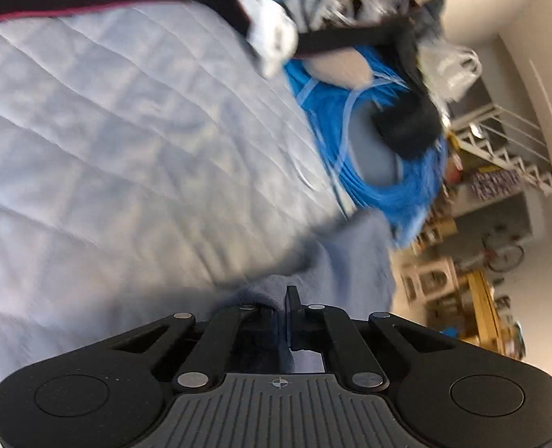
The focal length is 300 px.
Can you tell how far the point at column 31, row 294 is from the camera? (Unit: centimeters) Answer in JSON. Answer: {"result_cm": 9.2}
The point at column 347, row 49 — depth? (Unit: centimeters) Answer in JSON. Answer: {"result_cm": 43.9}
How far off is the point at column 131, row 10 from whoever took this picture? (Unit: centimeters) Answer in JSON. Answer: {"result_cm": 17.0}
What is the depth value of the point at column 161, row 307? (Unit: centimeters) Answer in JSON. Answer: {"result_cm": 14.7}
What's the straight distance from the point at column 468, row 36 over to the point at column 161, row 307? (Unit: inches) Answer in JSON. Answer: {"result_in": 139.9}
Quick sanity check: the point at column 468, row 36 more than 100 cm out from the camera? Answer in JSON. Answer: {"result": true}
